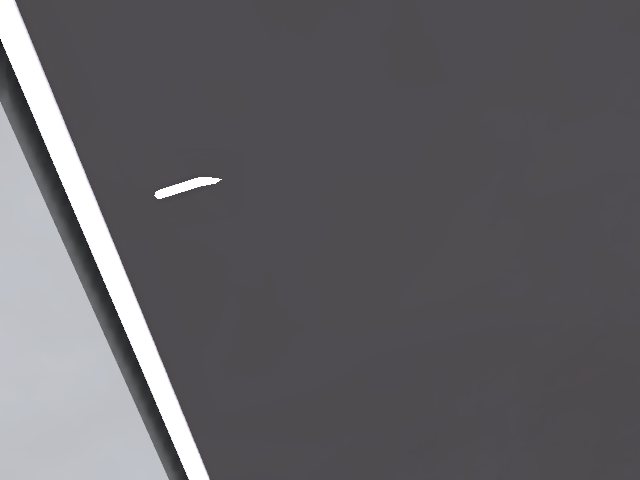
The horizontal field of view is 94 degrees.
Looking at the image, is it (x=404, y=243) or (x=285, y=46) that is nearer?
(x=285, y=46)

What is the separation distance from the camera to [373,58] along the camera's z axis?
355mm

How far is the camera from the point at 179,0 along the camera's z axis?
1.075 feet

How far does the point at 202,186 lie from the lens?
37.0 centimetres

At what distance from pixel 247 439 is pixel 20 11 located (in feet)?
1.966

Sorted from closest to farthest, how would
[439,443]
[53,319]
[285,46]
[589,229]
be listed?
[285,46] → [53,319] → [589,229] → [439,443]

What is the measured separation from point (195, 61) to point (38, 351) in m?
0.425

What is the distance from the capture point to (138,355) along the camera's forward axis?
0.409 meters

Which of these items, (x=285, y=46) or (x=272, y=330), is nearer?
(x=285, y=46)

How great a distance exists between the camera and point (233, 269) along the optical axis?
39.5 centimetres

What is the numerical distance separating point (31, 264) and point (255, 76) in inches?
14.24

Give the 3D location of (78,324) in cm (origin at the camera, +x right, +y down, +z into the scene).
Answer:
(-31.8, 11.1, 39.4)

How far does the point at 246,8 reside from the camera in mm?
334

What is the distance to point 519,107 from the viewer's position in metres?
0.380

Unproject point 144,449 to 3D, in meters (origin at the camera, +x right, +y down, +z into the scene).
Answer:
(-0.259, 0.309, 0.441)

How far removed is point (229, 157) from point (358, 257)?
20.9 cm

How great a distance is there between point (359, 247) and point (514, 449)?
0.442m

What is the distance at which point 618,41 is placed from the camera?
1.222 ft

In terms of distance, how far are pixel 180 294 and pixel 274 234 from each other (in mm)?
149

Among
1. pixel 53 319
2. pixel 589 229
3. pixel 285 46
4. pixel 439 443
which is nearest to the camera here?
pixel 285 46

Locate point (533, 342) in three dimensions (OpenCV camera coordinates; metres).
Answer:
(0.325, 0.156, 0.455)

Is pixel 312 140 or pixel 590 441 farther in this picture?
pixel 590 441

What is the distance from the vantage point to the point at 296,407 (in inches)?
17.60
